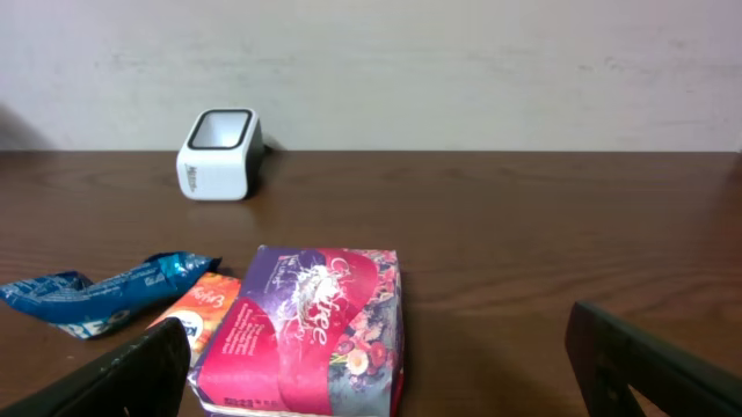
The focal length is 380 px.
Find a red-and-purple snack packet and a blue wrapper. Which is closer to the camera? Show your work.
Red-and-purple snack packet: at (303, 355), depth ≈ 21.9 cm
Blue wrapper: at (86, 307), depth ≈ 27.3 cm
Compare the depths: 21.9 < 27.3
Closer to the camera: red-and-purple snack packet
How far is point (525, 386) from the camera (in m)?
0.260
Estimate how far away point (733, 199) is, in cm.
46.3
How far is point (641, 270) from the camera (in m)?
0.358
